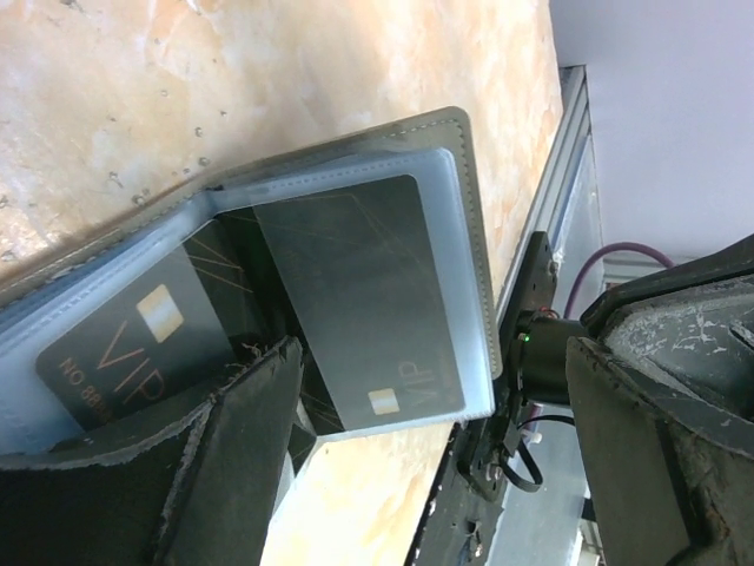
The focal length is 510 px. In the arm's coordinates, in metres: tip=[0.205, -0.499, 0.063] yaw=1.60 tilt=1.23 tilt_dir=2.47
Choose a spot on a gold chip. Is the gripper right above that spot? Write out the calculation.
Gold chip: at (383, 402)
Where the gripper would land: (432, 349)
Offset right in the picture ≈ 0.000 m
Offset up in the picture ≈ -0.018 m
Picture right, in the arm's axes = (cos(yaw), sin(yaw)) = (cos(1.60), sin(1.60)) = (-0.029, 1.000)
Picture up, in the arm's axes = (-sin(yaw), cos(yaw)) = (-1.000, -0.029)
Move = offset right · picture right + offset up · picture up = 0.000 · (-0.029, 1.000) + (-0.018) · (-1.000, -0.029) = (0.018, 0.001) m
New position = tip + move = (0.205, -0.499) + (0.018, 0.001) = (0.223, -0.498) m
Length of the move = √(0.018² + 0.001²) = 0.018 m
Lined up (within 0.02 m)? 0.018 < 0.02, so yes
